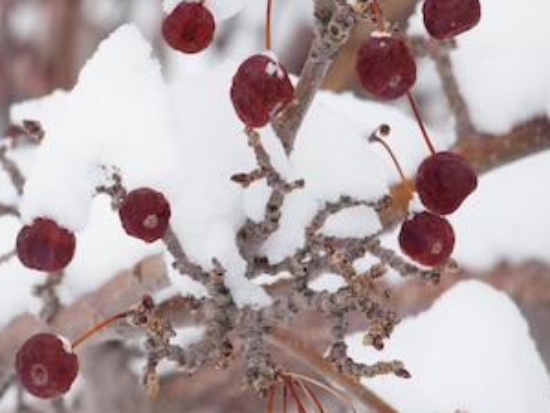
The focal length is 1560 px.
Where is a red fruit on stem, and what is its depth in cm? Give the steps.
Position in the image: (261, 90)
Edges: (252, 127), (268, 55)
Apparent size = sqrt((268 - 252)^2 + (127 - 55)^2) = 74 px
Actual size: about 1.1 cm
Distance = focal length * actual size / apparent size = 1560 * 1.1 / 74 = 23.2 cm
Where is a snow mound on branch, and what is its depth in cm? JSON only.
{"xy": [477, 375], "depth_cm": 28.4}
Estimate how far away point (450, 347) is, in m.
0.29
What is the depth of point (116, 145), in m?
0.24
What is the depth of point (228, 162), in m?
0.26
